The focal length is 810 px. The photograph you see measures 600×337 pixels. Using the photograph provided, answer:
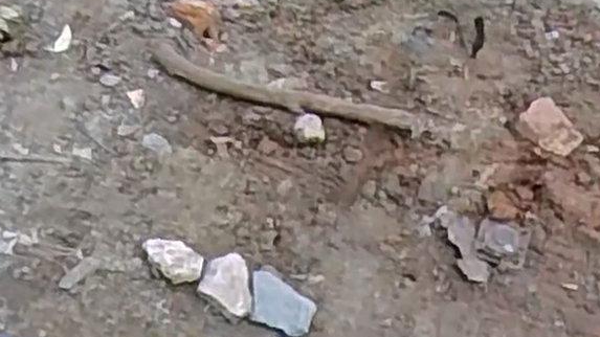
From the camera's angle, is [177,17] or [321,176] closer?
[321,176]

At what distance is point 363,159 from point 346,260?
3.64 inches

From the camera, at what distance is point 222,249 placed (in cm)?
62.5

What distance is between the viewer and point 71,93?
0.698 meters

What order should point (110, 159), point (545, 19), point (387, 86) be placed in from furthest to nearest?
point (545, 19) > point (387, 86) > point (110, 159)

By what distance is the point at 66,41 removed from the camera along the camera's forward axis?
2.403 feet

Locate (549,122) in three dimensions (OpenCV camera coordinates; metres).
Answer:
(0.218, -0.040, 0.706)

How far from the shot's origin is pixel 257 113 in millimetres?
692

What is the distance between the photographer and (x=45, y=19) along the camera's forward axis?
2.444 feet

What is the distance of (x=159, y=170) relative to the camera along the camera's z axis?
0.656m

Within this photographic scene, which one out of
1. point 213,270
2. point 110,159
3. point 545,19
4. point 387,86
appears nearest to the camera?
point 213,270

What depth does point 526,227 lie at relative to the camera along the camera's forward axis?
0.651 m

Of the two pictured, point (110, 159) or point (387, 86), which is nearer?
point (110, 159)

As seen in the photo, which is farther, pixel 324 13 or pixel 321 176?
pixel 324 13

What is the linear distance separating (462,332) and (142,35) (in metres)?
0.383

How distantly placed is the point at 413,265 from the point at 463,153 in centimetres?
11.3

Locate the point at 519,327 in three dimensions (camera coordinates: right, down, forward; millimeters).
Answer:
(165, 119, 608)

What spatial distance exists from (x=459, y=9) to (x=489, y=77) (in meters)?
0.106

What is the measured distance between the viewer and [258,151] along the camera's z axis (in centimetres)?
67.3

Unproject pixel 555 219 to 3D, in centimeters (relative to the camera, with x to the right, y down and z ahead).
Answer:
(20.8, 4.1, 65.6)

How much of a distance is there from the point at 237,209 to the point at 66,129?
16.4 centimetres

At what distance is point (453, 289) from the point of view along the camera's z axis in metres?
0.623

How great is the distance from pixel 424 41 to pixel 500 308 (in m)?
0.281
